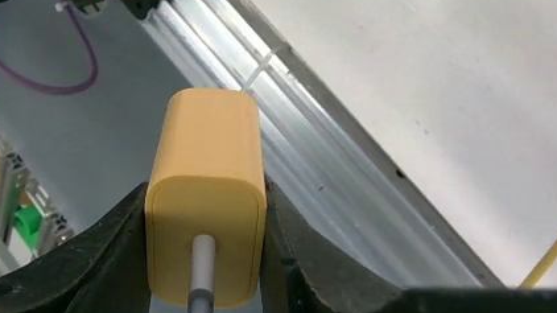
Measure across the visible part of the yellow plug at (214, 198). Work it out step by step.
Real span ≈ 2.7 cm
Edges: (147, 198), (265, 198)
Span in the image = 265 - 147 = 118 px
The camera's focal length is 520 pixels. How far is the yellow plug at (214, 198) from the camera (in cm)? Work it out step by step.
Distance = focal length * real span / span in the image = 520 * 2.7 / 118 = 11.9 cm
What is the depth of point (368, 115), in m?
0.34
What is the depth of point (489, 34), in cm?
27.1
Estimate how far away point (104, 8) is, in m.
0.49
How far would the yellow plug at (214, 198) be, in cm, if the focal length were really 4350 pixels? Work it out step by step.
Distance = focal length * real span / span in the image = 4350 * 2.7 / 118 = 99.5 cm
